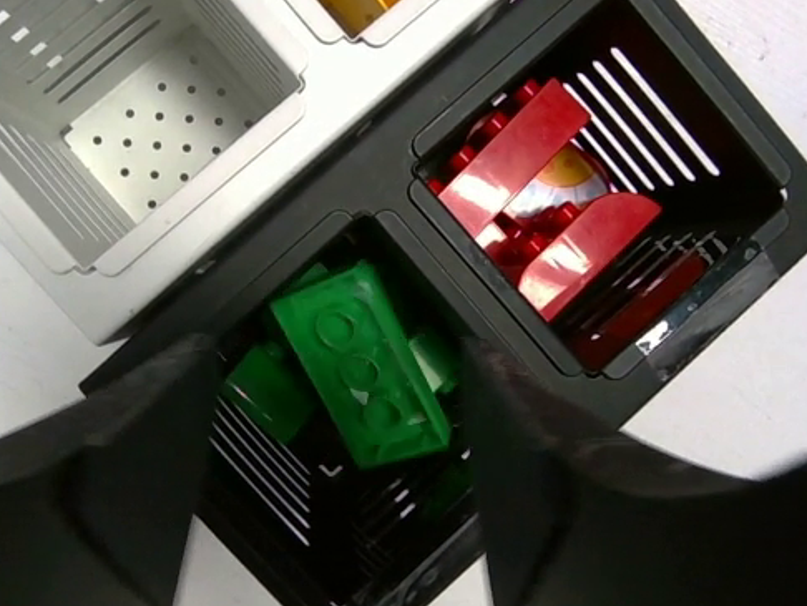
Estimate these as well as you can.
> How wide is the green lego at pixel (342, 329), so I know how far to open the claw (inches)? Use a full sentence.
The green lego at pixel (342, 329) measures 1.1 in across.
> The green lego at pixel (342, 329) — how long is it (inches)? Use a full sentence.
The real-world length of the green lego at pixel (342, 329) comes to approximately 2.2 in.
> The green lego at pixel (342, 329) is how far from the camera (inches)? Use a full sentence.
The green lego at pixel (342, 329) appears at a camera distance of 7.2 in.
